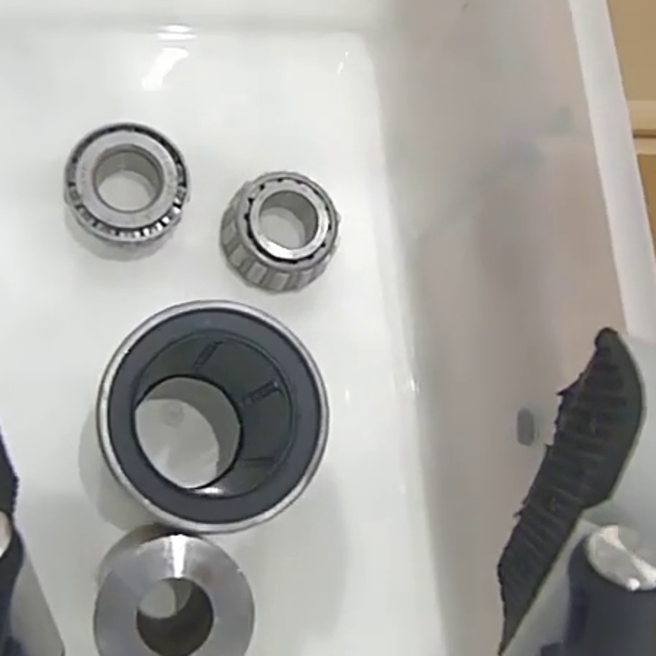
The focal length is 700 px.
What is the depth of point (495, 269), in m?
0.196
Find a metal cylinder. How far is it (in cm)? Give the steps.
Location: (173, 614)
Endpoints: (96, 604), (251, 630)
Size in the image = √((251 - 96)² + (630 - 604)²) = 157 px
Real size ≈ 3.7 cm
Distance from the camera = focal length · real size / size in the image = 700 · 3.7 / 157 = 16.5 cm
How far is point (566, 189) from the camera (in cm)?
16.3
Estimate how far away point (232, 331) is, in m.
0.163
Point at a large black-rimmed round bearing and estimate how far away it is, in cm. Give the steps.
Location: (231, 349)
Endpoints: (133, 335), (295, 498)
Size in the image = √((295 - 133)² + (498 - 335)²) = 230 px
Real size ≈ 5.2 cm
Distance from the camera = focal length · real size / size in the image = 700 · 5.2 / 230 = 15.8 cm
